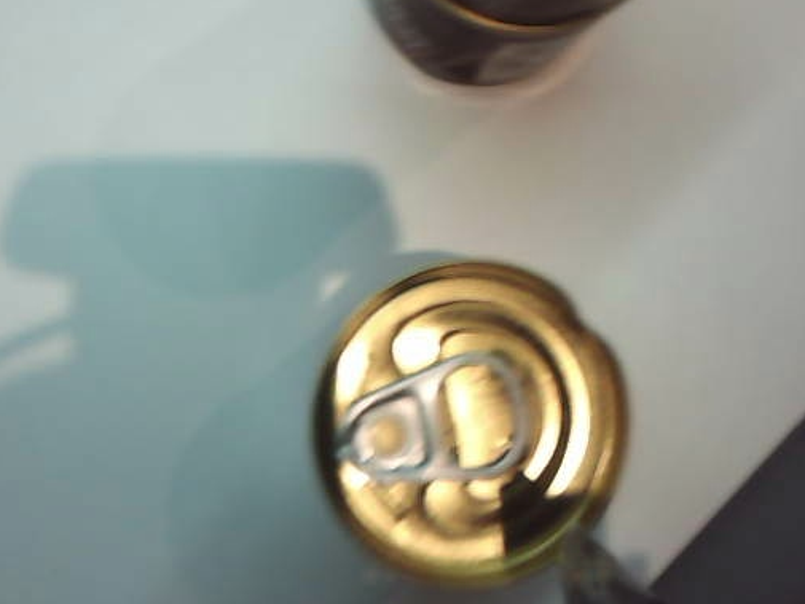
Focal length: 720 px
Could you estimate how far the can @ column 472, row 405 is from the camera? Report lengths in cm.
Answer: 12.5 centimetres
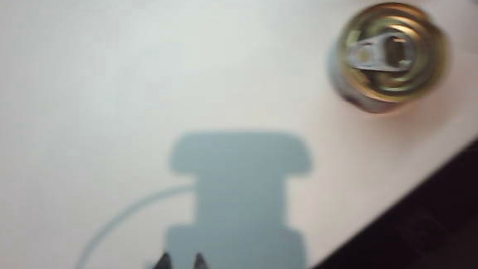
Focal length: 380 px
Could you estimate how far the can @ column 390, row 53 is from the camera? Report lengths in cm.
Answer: 19.6 centimetres
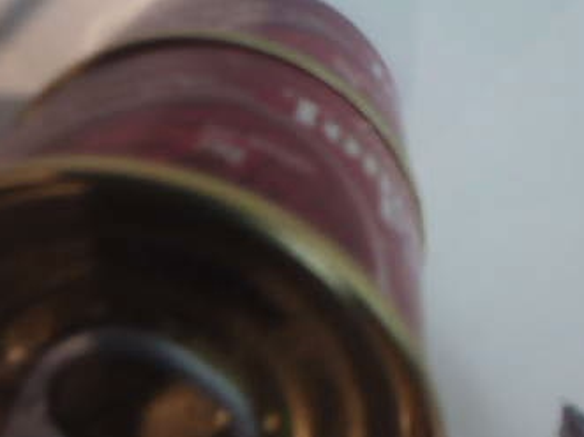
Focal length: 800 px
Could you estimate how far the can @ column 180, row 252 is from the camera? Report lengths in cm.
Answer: 6.5 centimetres
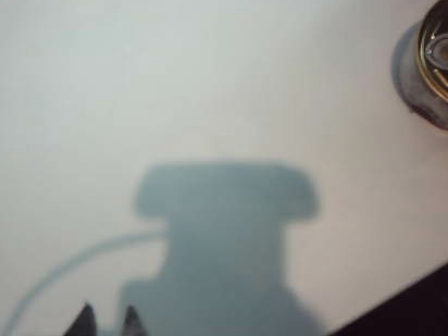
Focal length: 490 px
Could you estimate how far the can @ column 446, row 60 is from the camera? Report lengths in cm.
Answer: 19.6 centimetres
